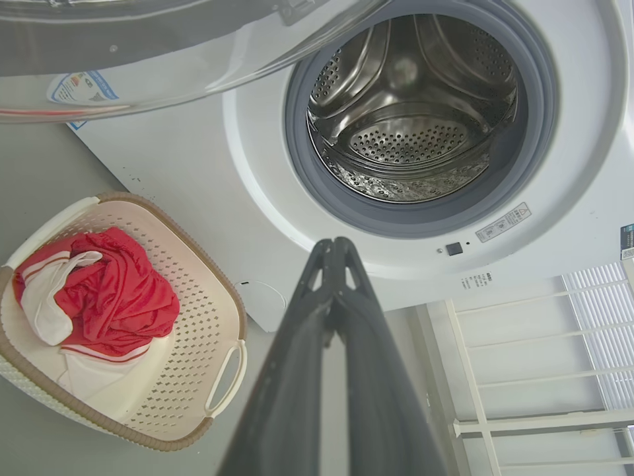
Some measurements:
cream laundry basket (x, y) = [216, 318]
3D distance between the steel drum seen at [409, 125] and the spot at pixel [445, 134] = 9.3 centimetres.
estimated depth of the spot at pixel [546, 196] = 43.5 centimetres.
